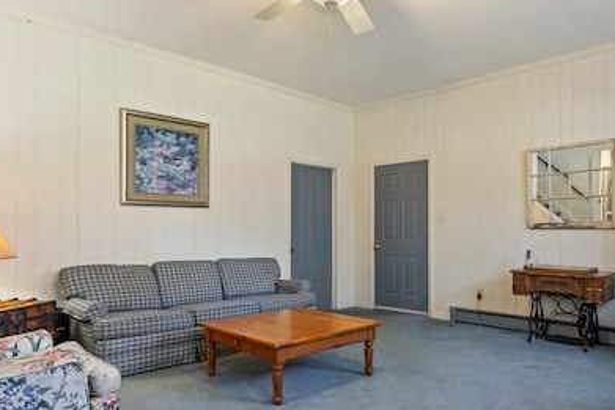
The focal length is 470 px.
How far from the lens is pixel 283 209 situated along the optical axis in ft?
19.3

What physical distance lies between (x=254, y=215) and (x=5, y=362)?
335cm

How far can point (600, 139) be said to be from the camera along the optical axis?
14.2 ft

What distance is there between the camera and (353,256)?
6.67 metres

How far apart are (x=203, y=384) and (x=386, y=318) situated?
288 cm

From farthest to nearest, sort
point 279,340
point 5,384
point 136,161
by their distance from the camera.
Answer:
point 136,161 > point 279,340 > point 5,384

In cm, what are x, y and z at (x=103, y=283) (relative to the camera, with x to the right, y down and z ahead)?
(-169, 67, 416)

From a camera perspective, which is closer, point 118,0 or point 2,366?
point 2,366

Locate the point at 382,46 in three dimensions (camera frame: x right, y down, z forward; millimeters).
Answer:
(730, -1498, 4478)

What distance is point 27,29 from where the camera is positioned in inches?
165

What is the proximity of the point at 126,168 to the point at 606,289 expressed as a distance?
4577mm

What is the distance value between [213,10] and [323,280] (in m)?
3.68

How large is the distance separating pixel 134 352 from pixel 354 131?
426cm

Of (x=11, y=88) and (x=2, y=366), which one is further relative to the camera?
(x=11, y=88)

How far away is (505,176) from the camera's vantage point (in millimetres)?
5064

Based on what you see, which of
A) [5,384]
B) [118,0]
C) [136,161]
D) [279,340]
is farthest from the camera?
[136,161]

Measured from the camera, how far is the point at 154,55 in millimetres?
4887

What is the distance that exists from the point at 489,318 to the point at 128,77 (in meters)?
4.47

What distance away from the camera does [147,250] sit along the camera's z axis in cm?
479

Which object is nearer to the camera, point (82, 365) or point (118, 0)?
point (82, 365)

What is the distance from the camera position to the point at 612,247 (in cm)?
421

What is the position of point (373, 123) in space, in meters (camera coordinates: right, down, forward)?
(0.93, -1.12, 6.51)

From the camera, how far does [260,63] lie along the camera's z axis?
5107 mm
